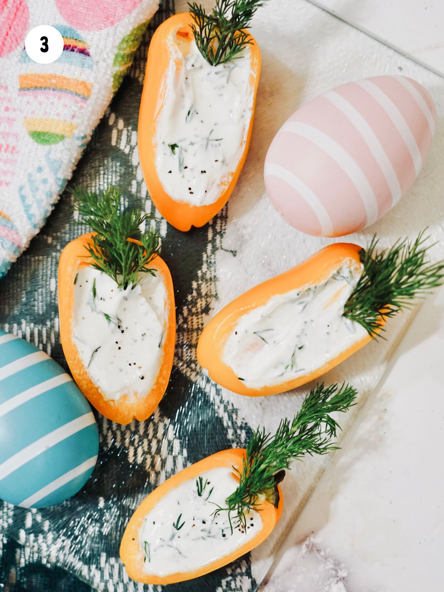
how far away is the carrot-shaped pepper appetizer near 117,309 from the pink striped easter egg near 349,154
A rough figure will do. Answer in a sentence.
The distance of the pink striped easter egg near 349,154 from the carrot-shaped pepper appetizer near 117,309 is about 87 mm.

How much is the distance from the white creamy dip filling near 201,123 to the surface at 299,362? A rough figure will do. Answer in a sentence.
The surface at 299,362 lies at a distance from the white creamy dip filling near 201,123 of about 85 mm.

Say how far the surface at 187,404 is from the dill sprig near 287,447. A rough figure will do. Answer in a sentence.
The segment joining the surface at 187,404 and the dill sprig near 287,447 has a length of 40 mm.

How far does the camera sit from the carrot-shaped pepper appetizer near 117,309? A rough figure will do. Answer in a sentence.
The distance from the camera to the carrot-shaped pepper appetizer near 117,309 comes out to 221 mm.

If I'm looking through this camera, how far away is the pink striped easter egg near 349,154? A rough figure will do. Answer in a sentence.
The pink striped easter egg near 349,154 is at a depth of 205 mm.

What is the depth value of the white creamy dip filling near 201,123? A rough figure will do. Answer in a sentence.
In this image, the depth of the white creamy dip filling near 201,123 is roughly 226 mm.

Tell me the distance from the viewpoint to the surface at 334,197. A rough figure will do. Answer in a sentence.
The distance between the lens and the surface at 334,197 is 209 mm.

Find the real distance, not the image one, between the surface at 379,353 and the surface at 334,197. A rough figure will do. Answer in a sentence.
The Euclidean distance from the surface at 379,353 to the surface at 334,197 measures 61 mm.

